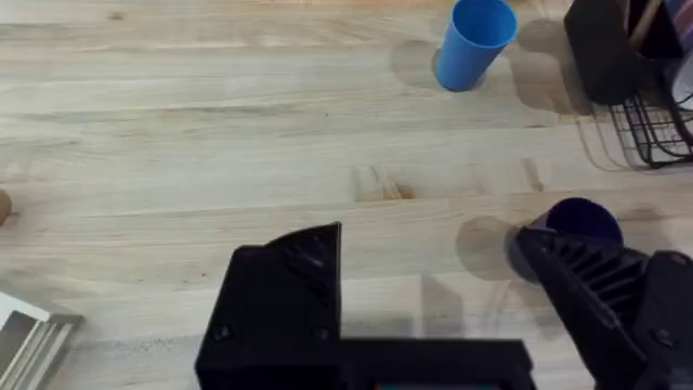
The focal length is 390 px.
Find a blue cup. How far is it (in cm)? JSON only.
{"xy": [482, 28], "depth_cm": 49.2}
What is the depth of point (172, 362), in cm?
41.4
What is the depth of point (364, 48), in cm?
54.9
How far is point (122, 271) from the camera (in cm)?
44.0
